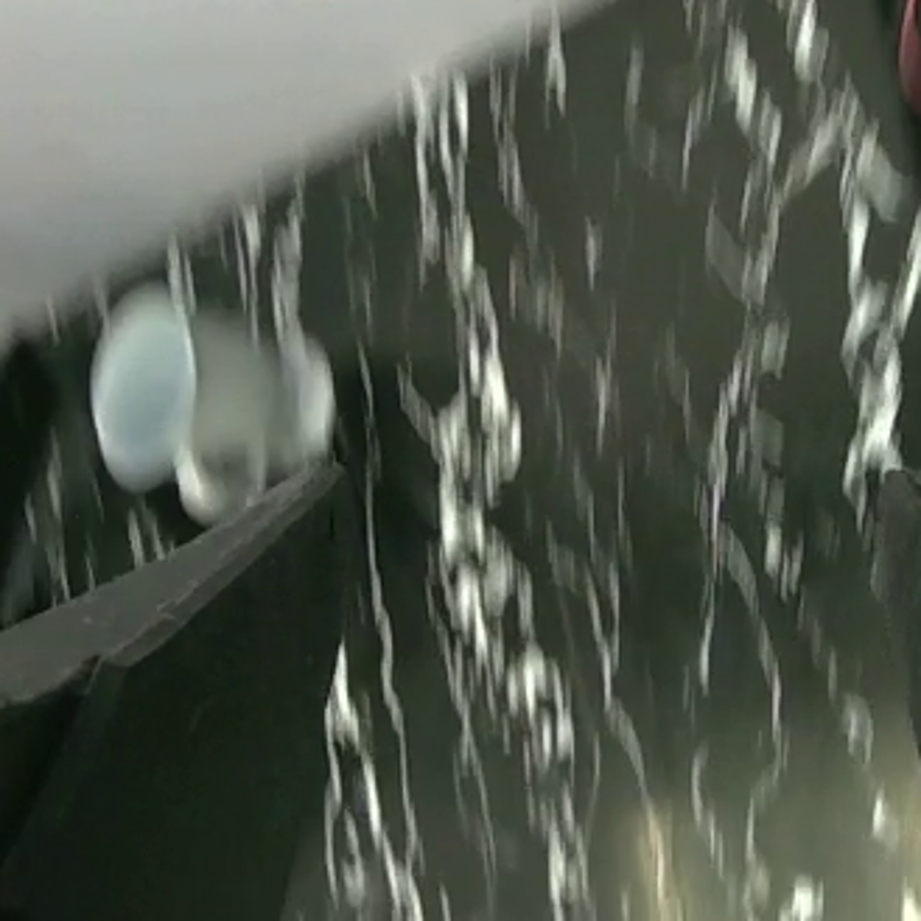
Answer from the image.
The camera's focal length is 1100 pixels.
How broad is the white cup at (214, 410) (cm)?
Looks like 12.0 cm.
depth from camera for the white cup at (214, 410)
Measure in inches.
Close to 20.8 in.
